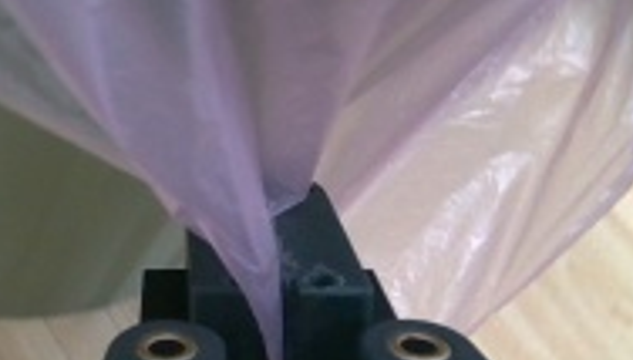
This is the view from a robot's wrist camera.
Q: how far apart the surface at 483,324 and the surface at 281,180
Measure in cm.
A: roughly 13.9 cm
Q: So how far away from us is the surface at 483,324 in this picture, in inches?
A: roughly 9.2 in
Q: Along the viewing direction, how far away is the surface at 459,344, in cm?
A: roughly 7.5 cm
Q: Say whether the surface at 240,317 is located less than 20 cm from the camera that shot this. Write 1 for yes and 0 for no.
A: 1
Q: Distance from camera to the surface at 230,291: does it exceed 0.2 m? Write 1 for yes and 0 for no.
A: 0
